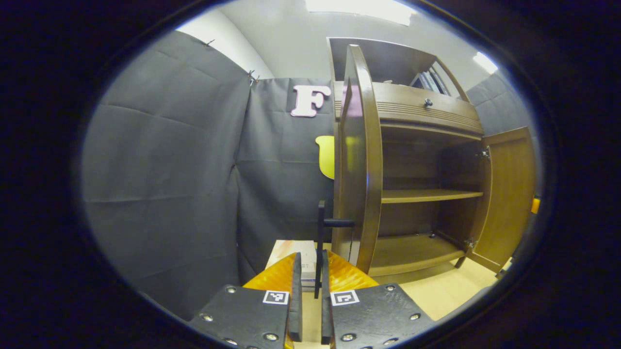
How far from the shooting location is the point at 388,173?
672 millimetres

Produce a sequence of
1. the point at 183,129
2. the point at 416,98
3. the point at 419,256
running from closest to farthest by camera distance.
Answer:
the point at 416,98, the point at 419,256, the point at 183,129

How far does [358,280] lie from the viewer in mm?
78

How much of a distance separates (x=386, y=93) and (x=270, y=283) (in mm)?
535

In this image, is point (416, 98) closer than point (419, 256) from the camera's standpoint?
Yes

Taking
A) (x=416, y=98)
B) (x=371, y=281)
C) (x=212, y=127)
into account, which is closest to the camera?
(x=371, y=281)

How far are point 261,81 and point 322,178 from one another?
110.1cm

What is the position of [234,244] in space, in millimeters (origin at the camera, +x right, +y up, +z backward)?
(-454, -467, -773)

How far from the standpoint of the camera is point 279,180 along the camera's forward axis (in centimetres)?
96.3

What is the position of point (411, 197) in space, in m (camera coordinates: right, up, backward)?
(0.280, -0.066, -0.358)

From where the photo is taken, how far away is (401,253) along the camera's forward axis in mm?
486

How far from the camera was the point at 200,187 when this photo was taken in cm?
63.1

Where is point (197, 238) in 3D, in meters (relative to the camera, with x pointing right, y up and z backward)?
(-0.548, -0.346, -0.554)

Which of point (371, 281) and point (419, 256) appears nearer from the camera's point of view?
point (371, 281)

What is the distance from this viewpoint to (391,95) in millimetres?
365

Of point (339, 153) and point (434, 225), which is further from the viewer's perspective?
point (434, 225)

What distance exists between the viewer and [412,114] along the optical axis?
349mm

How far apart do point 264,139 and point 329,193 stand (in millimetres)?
587

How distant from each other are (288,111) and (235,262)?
1224mm

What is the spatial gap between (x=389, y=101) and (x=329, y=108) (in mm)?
762

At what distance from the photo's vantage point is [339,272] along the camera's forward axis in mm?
93

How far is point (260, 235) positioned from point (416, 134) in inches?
41.19

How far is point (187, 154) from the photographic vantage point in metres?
0.568
